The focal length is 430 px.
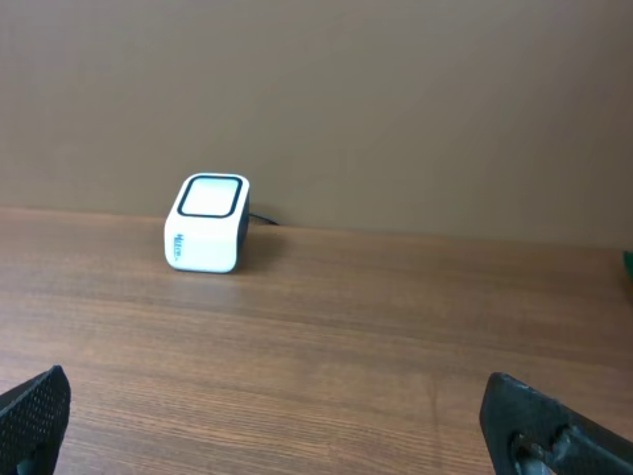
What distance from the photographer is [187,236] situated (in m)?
0.490

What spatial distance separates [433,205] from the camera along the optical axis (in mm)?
611

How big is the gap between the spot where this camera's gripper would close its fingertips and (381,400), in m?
0.274

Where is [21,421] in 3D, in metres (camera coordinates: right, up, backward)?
(-0.053, -0.033, -0.072)

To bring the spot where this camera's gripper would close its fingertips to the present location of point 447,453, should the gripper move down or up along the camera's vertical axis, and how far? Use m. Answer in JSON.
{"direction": "down", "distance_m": 0.115}

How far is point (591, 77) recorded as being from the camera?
0.525m

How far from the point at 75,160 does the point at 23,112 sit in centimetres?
10.1

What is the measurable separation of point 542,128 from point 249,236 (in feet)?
1.313

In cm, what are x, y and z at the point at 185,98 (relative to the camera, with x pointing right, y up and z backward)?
(-18.1, 19.2, -57.3)

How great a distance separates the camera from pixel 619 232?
60.6cm

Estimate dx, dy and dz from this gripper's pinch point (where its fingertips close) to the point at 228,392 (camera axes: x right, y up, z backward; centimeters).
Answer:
(-6.2, -9.1, -24.6)

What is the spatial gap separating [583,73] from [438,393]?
0.416m

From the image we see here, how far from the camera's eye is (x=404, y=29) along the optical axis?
20.35 inches

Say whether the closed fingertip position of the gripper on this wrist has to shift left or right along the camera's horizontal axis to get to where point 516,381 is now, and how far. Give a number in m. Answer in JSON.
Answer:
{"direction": "right", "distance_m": 0.049}

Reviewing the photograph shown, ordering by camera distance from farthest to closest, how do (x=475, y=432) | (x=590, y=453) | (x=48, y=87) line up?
(x=48, y=87)
(x=475, y=432)
(x=590, y=453)

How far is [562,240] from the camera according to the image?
61.9 cm

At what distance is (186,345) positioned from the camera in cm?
38.9

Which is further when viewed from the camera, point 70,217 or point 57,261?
point 70,217

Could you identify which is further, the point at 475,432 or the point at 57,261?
the point at 57,261

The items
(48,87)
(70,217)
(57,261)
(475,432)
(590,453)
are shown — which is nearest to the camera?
(590,453)

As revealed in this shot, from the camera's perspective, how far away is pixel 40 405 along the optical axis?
78 millimetres

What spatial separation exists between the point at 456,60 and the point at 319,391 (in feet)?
1.364

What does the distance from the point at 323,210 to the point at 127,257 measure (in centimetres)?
28.0

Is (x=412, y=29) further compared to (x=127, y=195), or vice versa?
(x=127, y=195)

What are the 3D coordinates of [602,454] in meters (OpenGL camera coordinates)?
(0.041, -0.031, -0.066)

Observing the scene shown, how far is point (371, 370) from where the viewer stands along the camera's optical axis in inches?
14.76

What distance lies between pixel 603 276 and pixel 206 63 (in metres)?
0.560
